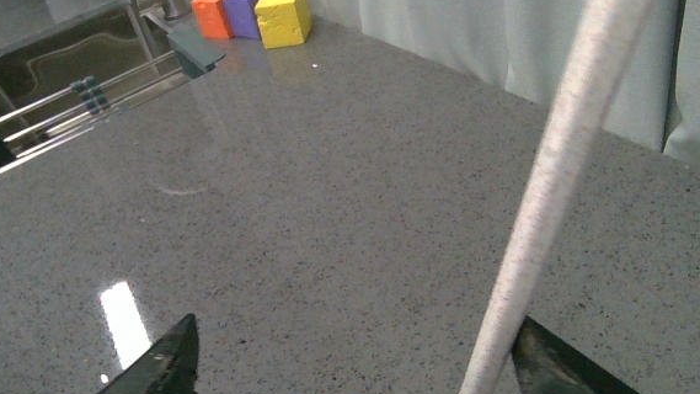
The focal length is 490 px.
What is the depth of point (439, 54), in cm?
55.1
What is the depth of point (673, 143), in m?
0.37
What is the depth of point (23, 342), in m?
0.39
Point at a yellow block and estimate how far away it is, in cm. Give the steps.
Pixel: (283, 14)
Opposite edges: (259, 23), (309, 10)
Size in pixels = √((309 - 259)² + (23 - 10)²) = 52 px
Real size ≈ 7.1 cm
Distance from the camera = focal length × real size / size in pixels = 490 × 7.1 / 52 = 66.9 cm
